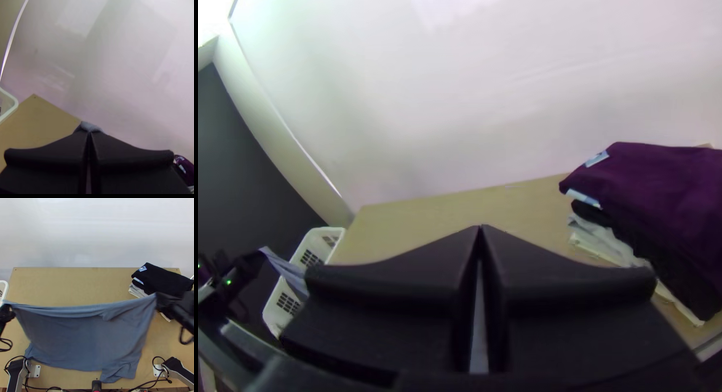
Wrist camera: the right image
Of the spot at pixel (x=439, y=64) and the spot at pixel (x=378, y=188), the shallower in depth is the spot at pixel (x=439, y=64).
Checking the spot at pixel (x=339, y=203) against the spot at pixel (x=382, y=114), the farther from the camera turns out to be the spot at pixel (x=339, y=203).
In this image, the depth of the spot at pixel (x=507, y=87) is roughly 59.6 cm.
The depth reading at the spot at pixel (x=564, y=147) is 67.3 cm.
